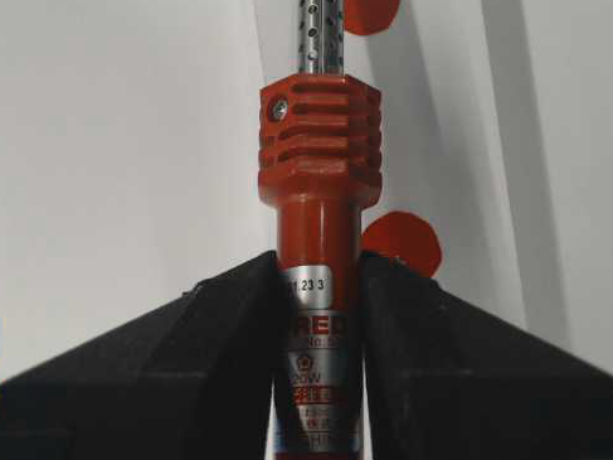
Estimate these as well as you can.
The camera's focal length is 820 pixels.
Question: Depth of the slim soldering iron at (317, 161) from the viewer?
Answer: Close to 152 millimetres.

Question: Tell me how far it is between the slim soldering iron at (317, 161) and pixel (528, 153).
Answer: My estimate is 77 millimetres.

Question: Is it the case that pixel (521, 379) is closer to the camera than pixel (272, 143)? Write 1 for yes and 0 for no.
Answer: 1

